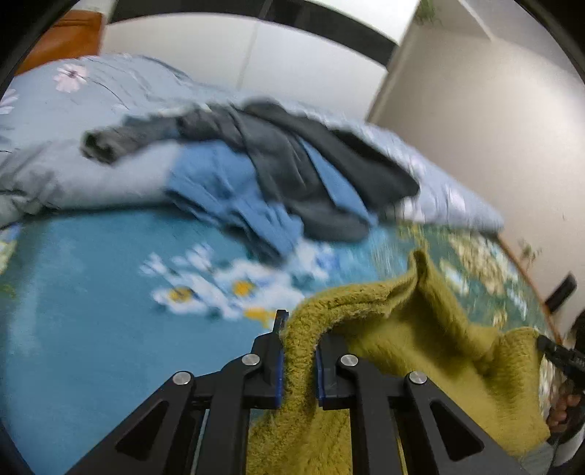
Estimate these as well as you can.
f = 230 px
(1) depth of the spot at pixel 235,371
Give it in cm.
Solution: 7.0
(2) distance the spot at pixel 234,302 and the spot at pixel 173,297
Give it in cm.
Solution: 6.2
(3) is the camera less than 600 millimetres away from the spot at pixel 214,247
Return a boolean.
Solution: true
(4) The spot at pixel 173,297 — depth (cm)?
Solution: 19.6
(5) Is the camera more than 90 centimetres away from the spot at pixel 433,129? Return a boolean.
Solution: true
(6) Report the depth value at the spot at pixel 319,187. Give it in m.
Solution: 0.311
